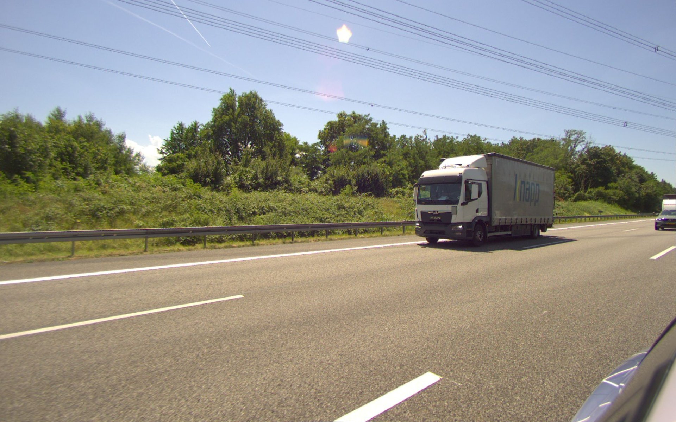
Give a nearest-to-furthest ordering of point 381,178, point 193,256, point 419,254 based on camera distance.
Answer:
point 193,256 → point 419,254 → point 381,178

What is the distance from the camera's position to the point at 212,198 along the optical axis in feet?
59.7

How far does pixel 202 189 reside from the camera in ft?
70.1

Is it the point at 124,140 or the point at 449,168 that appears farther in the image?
the point at 124,140

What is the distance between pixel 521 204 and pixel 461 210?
15.2 ft

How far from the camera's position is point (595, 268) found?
8604 millimetres

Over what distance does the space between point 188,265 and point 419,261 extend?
6.04 m

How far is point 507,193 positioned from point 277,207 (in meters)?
11.4

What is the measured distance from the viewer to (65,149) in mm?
23152

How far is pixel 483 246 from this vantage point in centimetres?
1334

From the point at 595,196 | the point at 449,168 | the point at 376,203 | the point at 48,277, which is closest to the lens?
the point at 48,277

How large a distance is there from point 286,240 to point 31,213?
371 inches

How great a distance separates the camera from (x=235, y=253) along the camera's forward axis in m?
10.8

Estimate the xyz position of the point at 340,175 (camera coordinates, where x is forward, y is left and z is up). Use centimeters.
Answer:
(3032, -63, 265)

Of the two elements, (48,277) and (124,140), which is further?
(124,140)

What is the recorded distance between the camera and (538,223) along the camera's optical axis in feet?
57.5

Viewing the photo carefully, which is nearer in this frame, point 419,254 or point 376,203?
point 419,254

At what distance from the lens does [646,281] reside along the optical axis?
7.01 meters

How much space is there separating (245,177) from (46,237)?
53.0 ft

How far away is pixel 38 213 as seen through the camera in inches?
515

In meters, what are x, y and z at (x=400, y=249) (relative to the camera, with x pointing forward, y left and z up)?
(12.30, -2.34, -1.43)

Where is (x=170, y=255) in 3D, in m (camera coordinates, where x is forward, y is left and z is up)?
(10.51, 4.90, -1.39)

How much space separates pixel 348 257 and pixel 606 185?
92.7 meters
